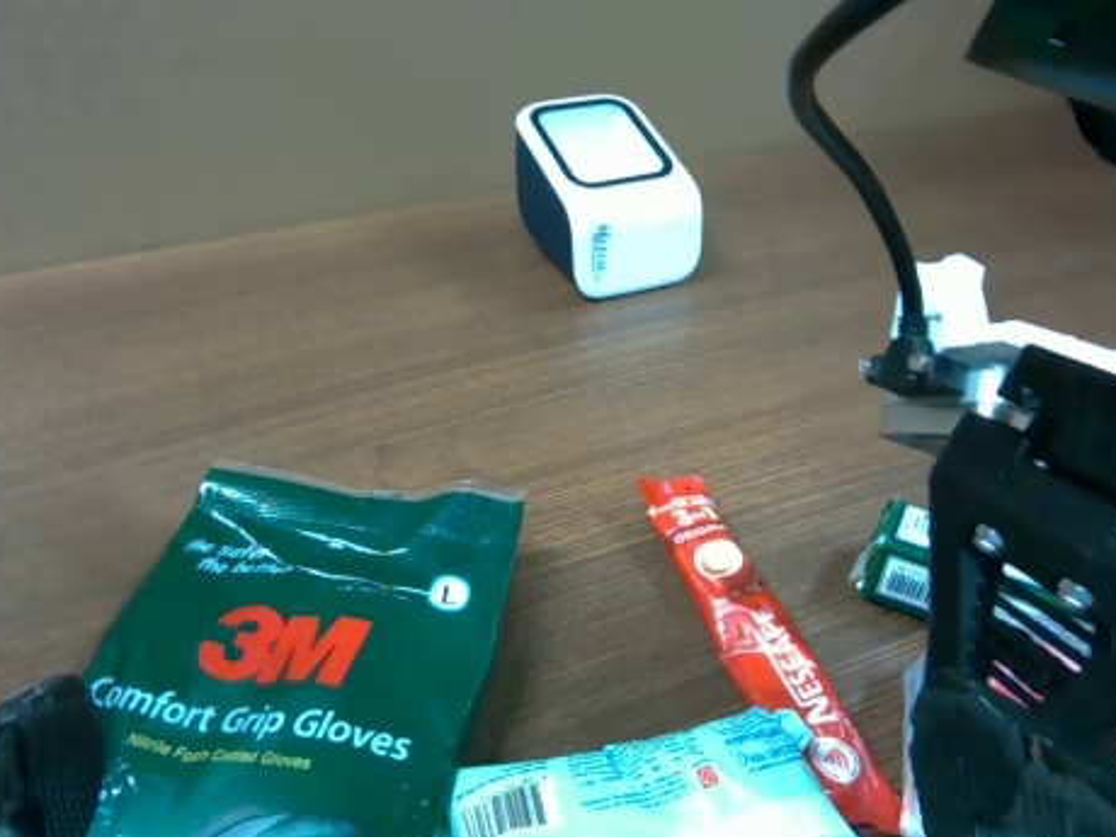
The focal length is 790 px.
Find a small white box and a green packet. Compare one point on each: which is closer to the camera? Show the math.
Small white box: at (610, 197), depth ≈ 46.1 cm
Green packet: at (285, 678), depth ≈ 25.3 cm
Compare the depths: 25.3 < 46.1
Answer: green packet
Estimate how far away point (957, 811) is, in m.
0.082
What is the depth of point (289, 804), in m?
0.214
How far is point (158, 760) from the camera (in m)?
0.233
